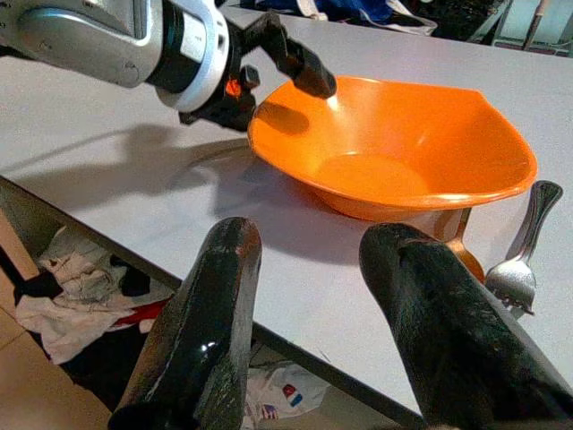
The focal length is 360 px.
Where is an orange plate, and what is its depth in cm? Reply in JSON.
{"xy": [389, 151], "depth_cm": 31.8}
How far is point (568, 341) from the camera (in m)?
0.18
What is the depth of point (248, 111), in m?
0.27
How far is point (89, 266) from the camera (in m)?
0.79
